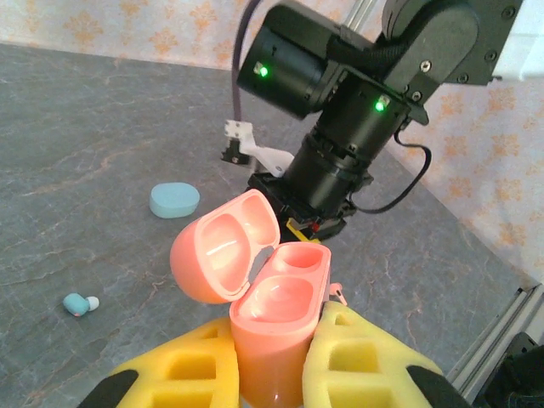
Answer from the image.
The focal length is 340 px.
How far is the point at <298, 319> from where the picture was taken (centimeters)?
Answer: Looks like 7.6 cm.
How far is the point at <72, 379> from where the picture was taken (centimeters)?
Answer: Looks like 25.6 cm.
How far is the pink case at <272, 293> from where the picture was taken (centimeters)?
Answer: Looks like 9.0 cm.
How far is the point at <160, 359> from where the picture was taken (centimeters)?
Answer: Looks like 6.7 cm.
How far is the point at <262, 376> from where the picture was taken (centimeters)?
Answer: Looks like 7.5 cm.
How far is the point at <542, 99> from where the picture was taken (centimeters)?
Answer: Looks like 63.2 cm.
